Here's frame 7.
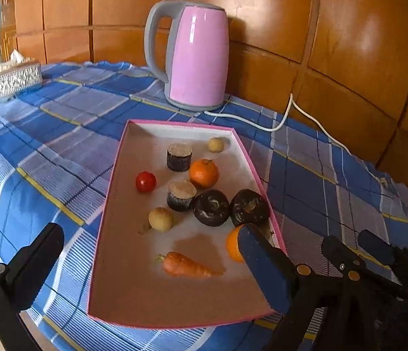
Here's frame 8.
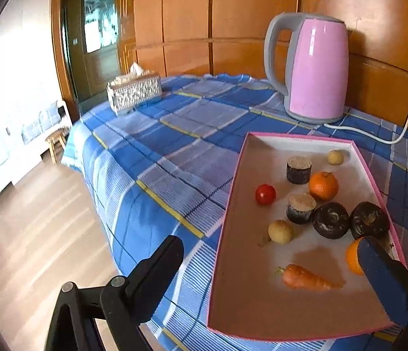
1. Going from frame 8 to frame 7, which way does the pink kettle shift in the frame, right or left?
left
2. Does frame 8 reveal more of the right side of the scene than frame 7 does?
no
